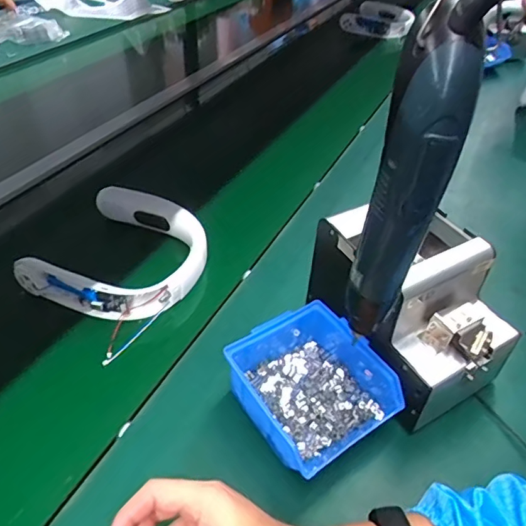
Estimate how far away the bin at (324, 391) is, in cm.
46.8
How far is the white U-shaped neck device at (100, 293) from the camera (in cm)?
61.7
